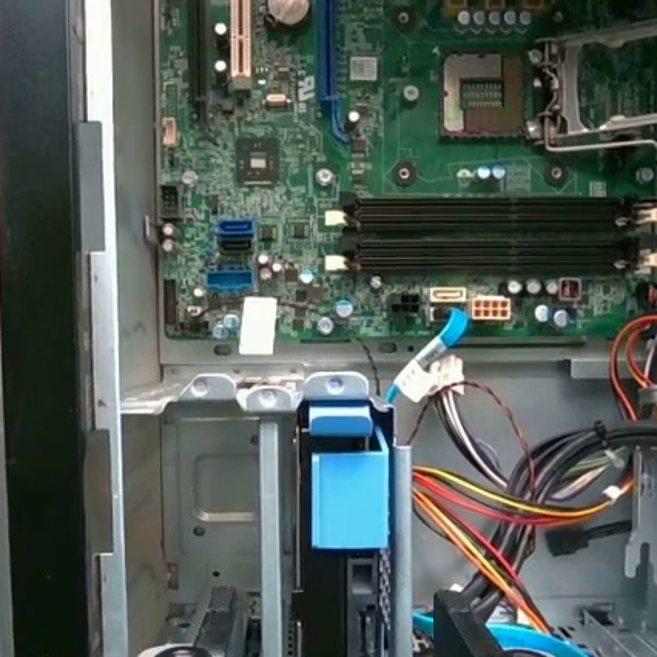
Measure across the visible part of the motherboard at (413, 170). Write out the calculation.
True size ≈ 24.2 cm
Edge pixels: (161, 170), (656, 170)
Apparent size = 656 - 161 = 495 px
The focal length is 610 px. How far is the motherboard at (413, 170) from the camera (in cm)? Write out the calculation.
Distance = focal length × true size / apparent size = 610 × 24.2 / 495 = 29.8 cm
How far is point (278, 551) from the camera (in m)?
0.170
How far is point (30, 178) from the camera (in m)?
0.143
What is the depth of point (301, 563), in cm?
17.0
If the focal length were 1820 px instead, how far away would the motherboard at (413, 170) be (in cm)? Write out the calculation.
Distance = focal length × true size / apparent size = 1820 × 24.2 / 495 = 89.0 cm
